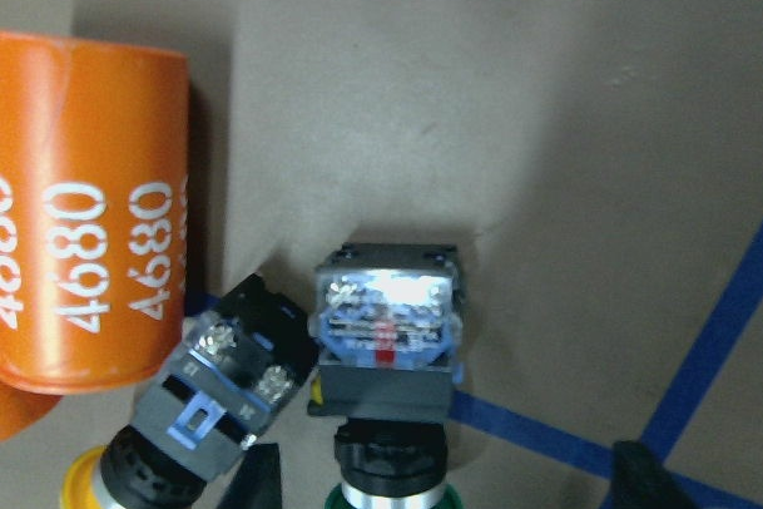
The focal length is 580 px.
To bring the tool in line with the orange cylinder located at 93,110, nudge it left.
